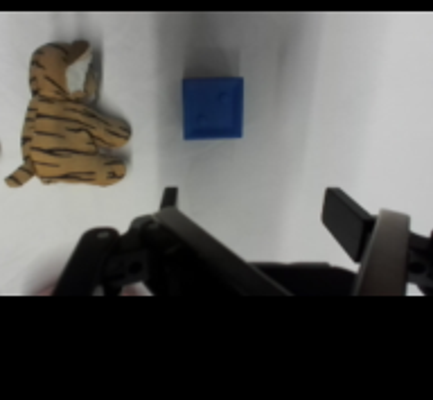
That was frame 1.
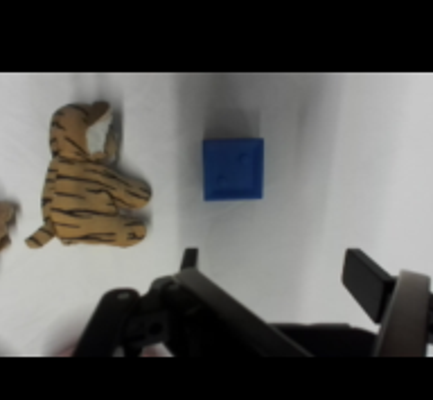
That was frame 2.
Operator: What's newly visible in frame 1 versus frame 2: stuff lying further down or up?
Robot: down
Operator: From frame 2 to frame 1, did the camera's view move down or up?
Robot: down
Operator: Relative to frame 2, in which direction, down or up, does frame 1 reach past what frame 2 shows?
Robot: down
